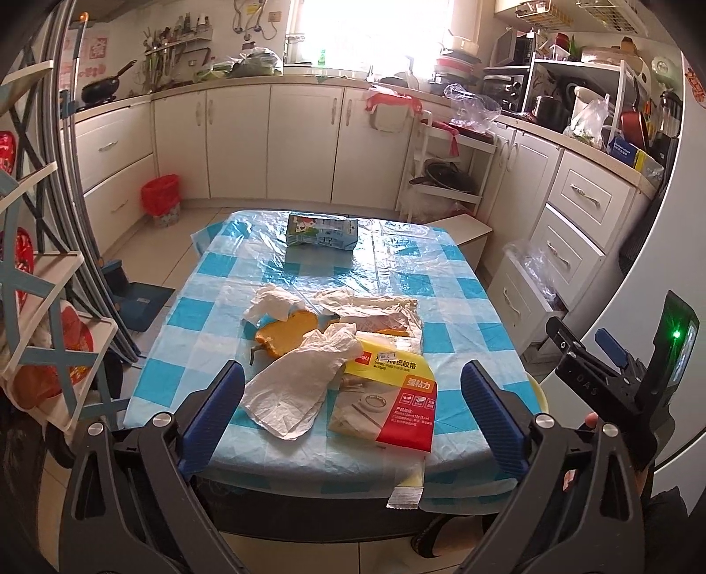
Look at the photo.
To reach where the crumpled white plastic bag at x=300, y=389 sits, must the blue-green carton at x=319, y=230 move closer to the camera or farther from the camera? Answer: closer
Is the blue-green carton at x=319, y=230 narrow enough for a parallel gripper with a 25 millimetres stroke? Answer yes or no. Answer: no
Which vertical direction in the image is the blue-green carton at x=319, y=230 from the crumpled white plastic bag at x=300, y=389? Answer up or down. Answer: up
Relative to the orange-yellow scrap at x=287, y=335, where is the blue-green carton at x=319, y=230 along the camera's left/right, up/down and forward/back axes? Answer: right 21 millimetres / up 152 millimetres / forward 144 millimetres
